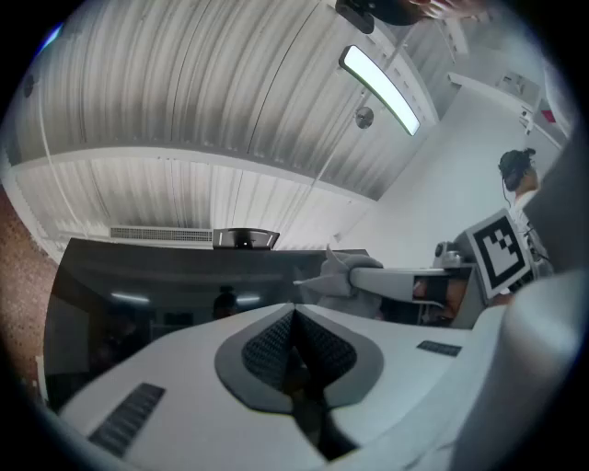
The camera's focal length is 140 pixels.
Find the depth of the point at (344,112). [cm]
129.2 centimetres

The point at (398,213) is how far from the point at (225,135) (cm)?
283.1 centimetres

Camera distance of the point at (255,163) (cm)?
146.3 centimetres

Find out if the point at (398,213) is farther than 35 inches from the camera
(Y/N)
Y

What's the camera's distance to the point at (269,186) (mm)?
1739 millimetres

